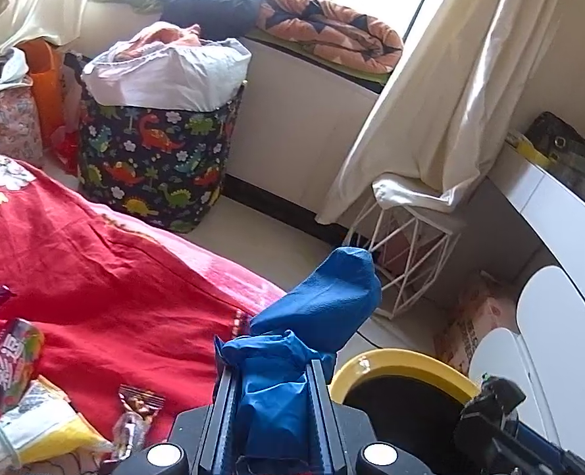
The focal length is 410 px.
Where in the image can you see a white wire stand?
(406, 258)

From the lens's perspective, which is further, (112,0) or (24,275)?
(112,0)

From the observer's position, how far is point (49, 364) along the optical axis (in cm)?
23.8

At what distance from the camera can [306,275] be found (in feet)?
4.656

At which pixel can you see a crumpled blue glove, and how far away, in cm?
(301, 351), 11.6 cm

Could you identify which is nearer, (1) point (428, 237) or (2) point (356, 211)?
(1) point (428, 237)

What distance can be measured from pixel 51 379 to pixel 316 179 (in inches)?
54.54

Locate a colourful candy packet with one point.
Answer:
(10, 368)

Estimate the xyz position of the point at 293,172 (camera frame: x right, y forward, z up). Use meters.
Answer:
(0.004, 1.558, 0.251)

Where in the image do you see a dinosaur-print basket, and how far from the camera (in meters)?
(162, 160), 1.141 meters

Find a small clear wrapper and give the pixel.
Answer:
(135,417)

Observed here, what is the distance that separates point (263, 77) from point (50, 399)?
1379 mm

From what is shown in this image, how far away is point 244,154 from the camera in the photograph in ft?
5.042

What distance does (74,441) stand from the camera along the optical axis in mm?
187

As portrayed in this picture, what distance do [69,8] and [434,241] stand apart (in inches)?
64.17

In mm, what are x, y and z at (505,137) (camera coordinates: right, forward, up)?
(730, 1228, 359)

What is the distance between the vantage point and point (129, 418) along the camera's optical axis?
0.734 feet

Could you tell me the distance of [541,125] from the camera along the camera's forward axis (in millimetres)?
1252

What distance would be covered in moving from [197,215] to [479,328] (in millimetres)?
983

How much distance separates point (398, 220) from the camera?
1.309m

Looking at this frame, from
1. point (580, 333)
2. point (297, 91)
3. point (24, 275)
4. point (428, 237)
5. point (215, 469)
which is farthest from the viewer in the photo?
point (297, 91)

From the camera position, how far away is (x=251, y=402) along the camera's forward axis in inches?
3.82
